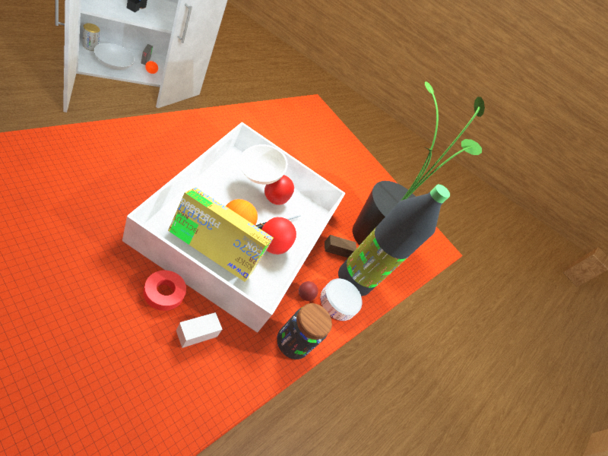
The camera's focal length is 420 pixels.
Camera-to-box seen at <219, 233> range? Tell me briefly.

Roughly 77.5 cm.

Judging from the image, how far is the surface at <61, 40> from the can seen at <340, 299>? Tell me briefly.

Around 211.5 cm, point to point.

How far does the block seen at <340, 246> sit from the jar seen at <304, 331>? Tell me briefly.

It comes to 29.9 cm.

Can you tell me which is farther away, the jar seen at <304, 331> or the can seen at <340, 299>? Tell me briefly.

It would be the can.

hey which is further back, the block seen at <340, 246> or the surface at <210, 63>
Tell me briefly.

The more distant is the surface at <210, 63>.

distance from camera to the surface at <519, 354>? Tell me briefly.

Depth: 215.9 cm.

how far away is the surface at <198, 224> from the camera in this shot
Tell me briefly.

78.0 cm or so.

Estimate the depth separation of the surface at <229, 82> relative to the surface at <61, 40>. Tell me briefly.

My estimate is 39.8 cm.

